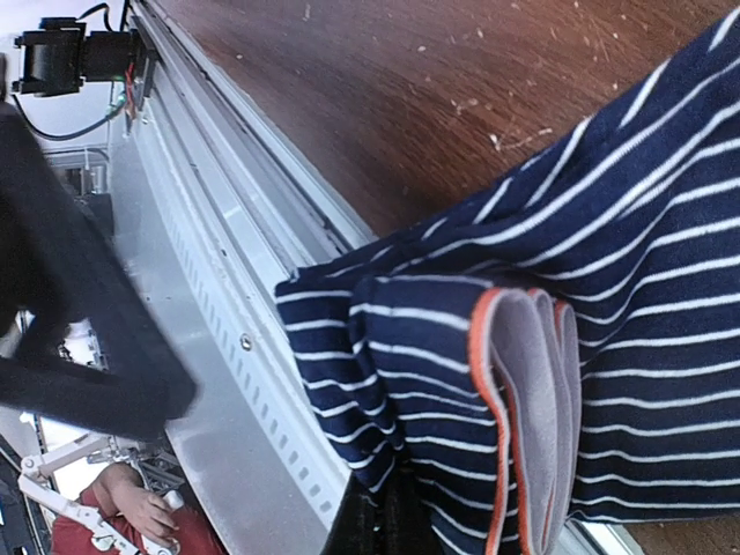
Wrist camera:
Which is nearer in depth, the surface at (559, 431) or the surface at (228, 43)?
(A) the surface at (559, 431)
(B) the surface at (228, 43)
A
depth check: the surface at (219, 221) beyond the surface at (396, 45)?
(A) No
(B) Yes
B
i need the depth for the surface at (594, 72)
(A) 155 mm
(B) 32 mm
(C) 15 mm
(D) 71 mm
D
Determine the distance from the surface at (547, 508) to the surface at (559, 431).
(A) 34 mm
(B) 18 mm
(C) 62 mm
B
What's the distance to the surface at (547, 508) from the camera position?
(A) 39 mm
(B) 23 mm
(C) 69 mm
C
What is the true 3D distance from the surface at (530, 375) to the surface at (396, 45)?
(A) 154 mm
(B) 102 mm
B
